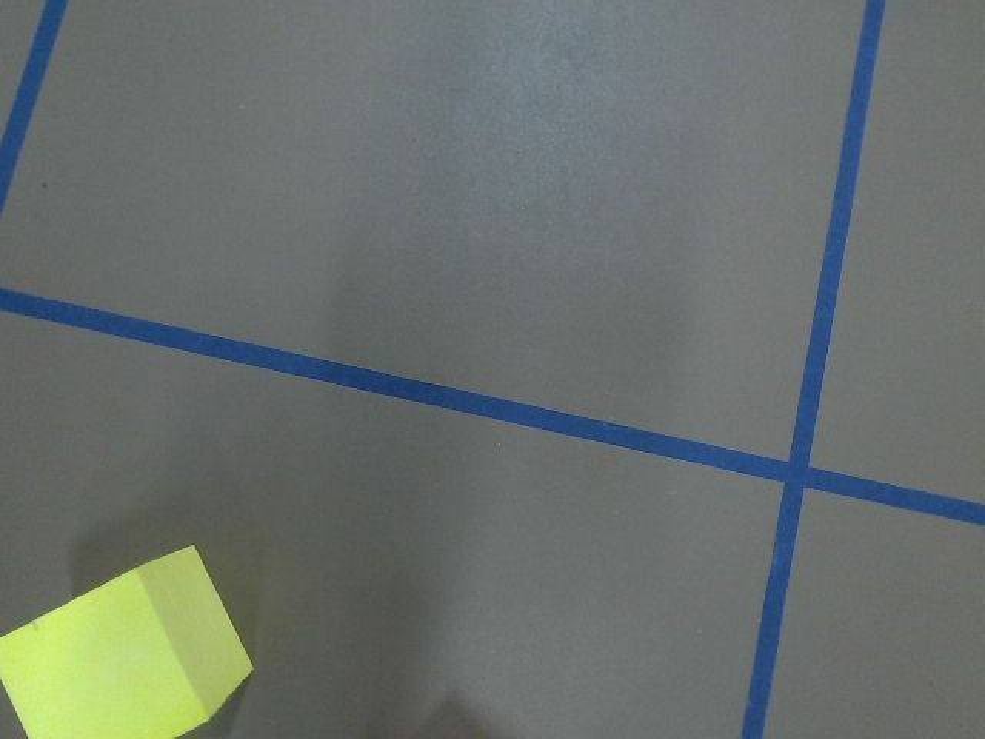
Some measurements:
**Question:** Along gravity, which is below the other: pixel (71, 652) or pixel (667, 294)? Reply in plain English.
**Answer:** Of pixel (71, 652) and pixel (667, 294), pixel (667, 294) is lower.

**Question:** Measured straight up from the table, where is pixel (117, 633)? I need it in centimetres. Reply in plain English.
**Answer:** Relative to the table, the height of pixel (117, 633) is 6.9cm.

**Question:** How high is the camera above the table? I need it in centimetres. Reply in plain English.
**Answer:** The camera is 33.3cm above the table.

